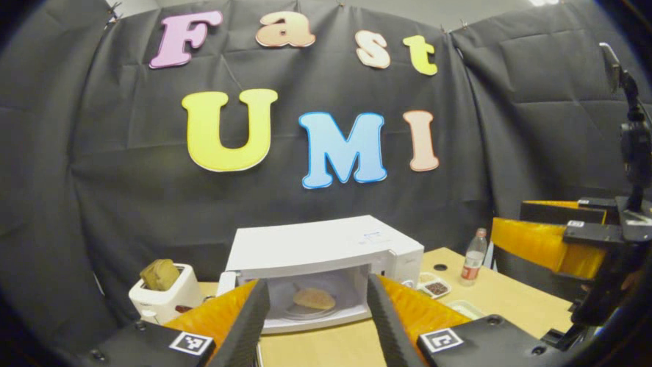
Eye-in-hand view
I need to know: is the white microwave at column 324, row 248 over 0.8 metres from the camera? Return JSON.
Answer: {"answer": false}
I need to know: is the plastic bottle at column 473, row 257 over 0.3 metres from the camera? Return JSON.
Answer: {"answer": true}
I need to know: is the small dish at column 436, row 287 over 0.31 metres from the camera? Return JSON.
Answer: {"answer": true}
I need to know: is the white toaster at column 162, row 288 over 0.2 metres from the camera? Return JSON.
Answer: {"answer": true}
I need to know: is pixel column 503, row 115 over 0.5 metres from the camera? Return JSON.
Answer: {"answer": true}
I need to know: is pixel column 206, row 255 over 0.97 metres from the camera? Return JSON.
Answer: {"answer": false}
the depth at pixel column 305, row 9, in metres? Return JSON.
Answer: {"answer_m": 0.781}
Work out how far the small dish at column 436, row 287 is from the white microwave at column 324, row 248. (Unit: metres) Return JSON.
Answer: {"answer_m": 0.451}
